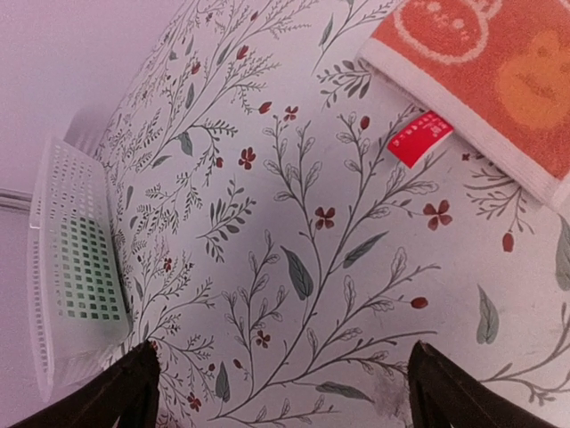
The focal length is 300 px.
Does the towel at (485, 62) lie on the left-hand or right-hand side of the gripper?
right
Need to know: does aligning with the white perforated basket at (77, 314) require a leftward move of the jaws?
yes
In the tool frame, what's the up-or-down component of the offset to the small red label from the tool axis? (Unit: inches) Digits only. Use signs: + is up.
2.7
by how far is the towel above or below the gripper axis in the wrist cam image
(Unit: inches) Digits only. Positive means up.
4.0
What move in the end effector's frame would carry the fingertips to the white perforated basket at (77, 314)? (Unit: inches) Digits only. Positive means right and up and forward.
-7.9, -4.2, 4.3
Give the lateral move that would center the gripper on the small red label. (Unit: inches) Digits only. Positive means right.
2.5
